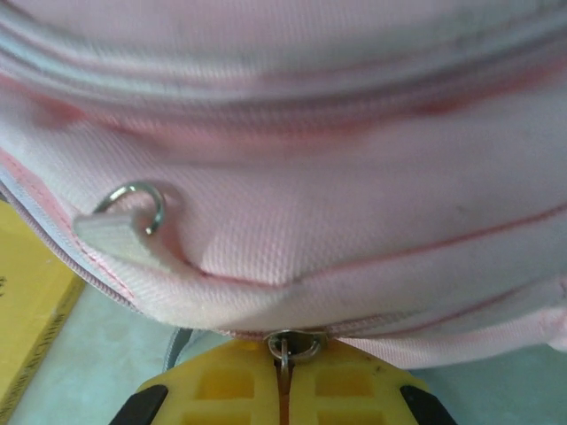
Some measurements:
3D distance between pixel (x=409, y=382) and pixel (x=97, y=406) = 15.9cm
further back: pixel (x=97, y=406) or pixel (x=349, y=370) = pixel (x=97, y=406)
larger camera distance pixel (x=206, y=385) or pixel (x=491, y=385) = pixel (x=491, y=385)
pixel (x=1, y=324) camera range = 16.5cm
distance between pixel (x=349, y=370) and pixel (x=1, y=324) = 17.8cm
